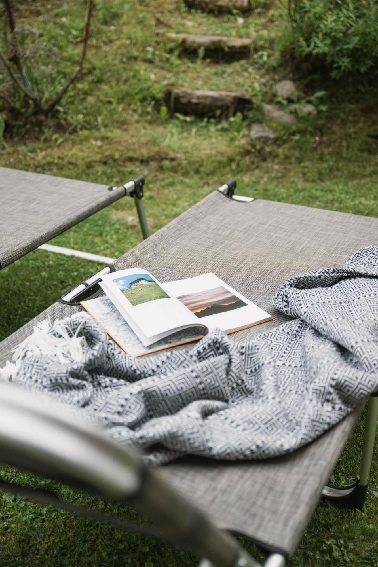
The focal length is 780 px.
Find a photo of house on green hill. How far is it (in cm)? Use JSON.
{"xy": [139, 288], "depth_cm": 174.3}
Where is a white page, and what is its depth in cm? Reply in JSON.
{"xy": [216, 302], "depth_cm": 174.3}
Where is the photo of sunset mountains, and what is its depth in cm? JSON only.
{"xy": [211, 301], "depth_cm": 174.8}
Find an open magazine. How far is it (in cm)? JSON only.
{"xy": [168, 309], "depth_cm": 166.6}
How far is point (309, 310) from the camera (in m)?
1.601
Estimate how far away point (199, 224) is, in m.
2.116
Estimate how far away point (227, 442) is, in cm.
133.4
